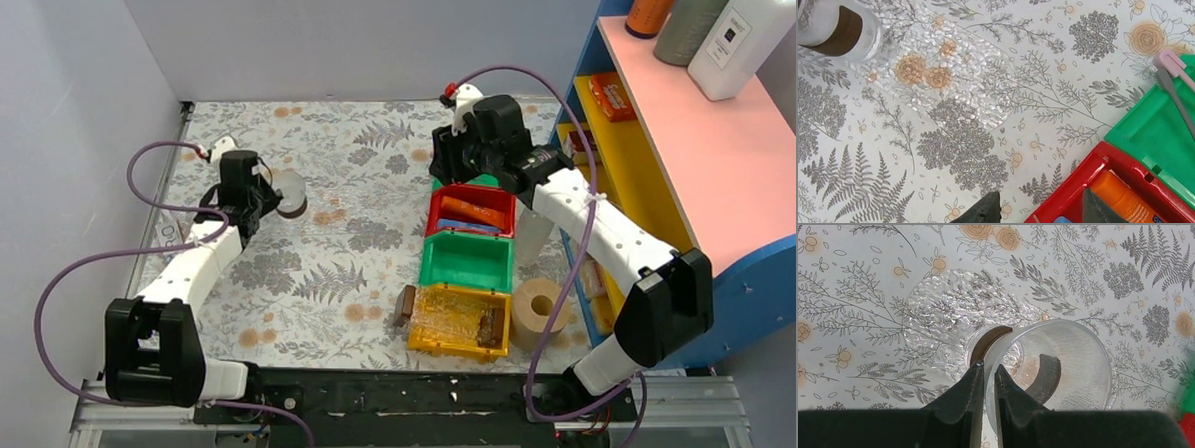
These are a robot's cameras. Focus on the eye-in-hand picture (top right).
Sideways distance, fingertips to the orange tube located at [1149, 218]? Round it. 4 in right, approximately.
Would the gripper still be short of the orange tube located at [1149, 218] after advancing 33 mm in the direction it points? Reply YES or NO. YES
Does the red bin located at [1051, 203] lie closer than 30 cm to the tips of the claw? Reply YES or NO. YES
